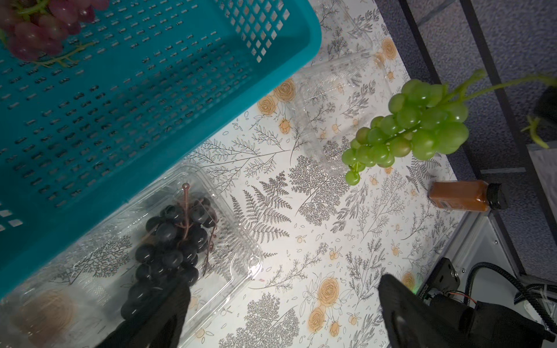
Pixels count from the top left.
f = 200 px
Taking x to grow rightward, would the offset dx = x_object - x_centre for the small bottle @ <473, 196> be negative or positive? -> positive
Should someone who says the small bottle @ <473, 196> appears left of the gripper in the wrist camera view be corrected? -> yes
